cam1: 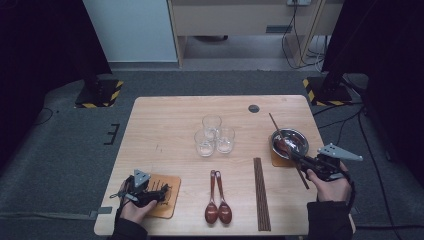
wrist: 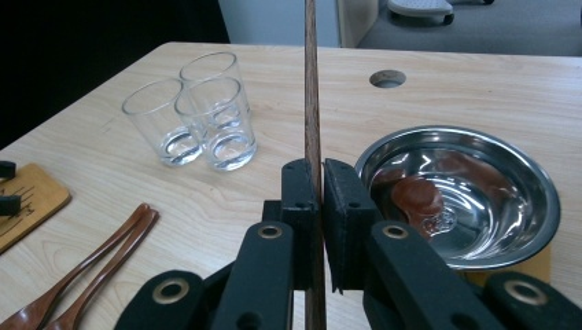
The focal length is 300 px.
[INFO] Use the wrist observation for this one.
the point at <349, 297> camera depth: 22.5 cm
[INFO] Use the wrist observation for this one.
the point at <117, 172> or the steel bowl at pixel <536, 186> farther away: The point at <117, 172>
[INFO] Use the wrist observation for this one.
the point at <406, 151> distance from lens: 26.9 cm
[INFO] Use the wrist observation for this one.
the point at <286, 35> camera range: 169.2 cm
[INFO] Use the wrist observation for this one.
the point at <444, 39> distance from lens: 161.6 cm
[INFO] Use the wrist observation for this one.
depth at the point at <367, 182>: 24.8 cm
